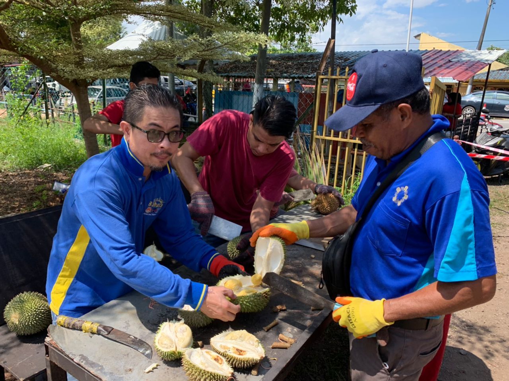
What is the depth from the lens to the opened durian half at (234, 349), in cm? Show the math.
Edges: (212, 349), (264, 349)
Physical size parallel to the image plane ≈ 23.3 cm
Size in the image = 264 - 212 = 52 px
Focal length ≈ 350 px
Depth = focal length × physical size / size in the image = 350 × 23.3 / 52 = 156.8 cm
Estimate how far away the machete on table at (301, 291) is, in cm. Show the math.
Edges: (264, 276), (332, 308)
Physical size parallel to the image plane ≈ 41.8 cm
Size in the image = √((332 - 264)² + (308 - 276)²) = 75 px
Depth = focal length × physical size / size in the image = 350 × 41.8 / 75 = 195.1 cm
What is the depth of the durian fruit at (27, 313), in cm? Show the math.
Edges: (3, 313), (51, 313)
Physical size parallel to the image plane ≈ 29.7 cm
Size in the image = 51 - 3 = 48 px
Depth = focal length × physical size / size in the image = 350 × 29.7 / 48 = 216.6 cm
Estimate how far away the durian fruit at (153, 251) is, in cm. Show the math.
Edges: (147, 247), (161, 261)
Physical size parallel to the image plane ≈ 14.2 cm
Size in the image = √((161 - 147)² + (261 - 247)²) = 20 px
Depth = focal length × physical size / size in the image = 350 × 14.2 / 20 = 248.5 cm
